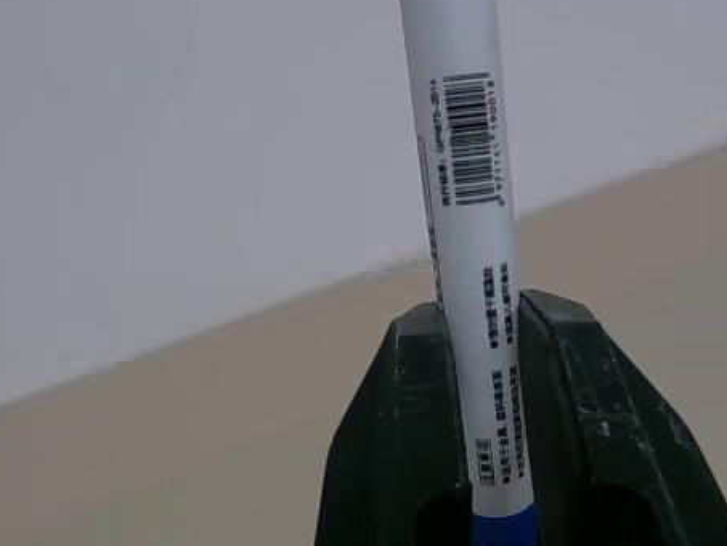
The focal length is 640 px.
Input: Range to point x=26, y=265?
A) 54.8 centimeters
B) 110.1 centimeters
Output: A)
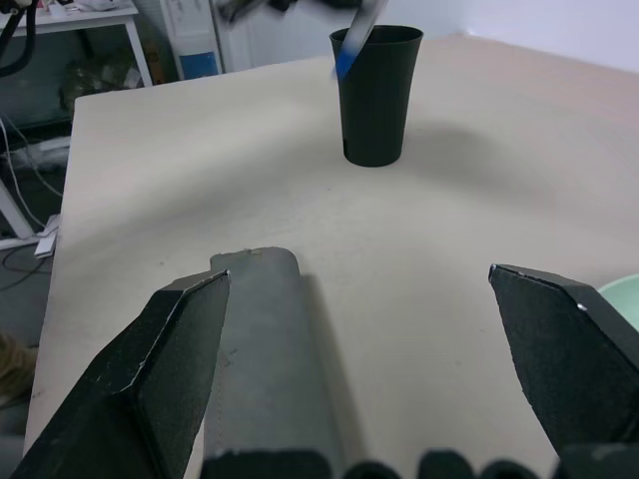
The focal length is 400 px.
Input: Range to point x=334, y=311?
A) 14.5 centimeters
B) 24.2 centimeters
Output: B)
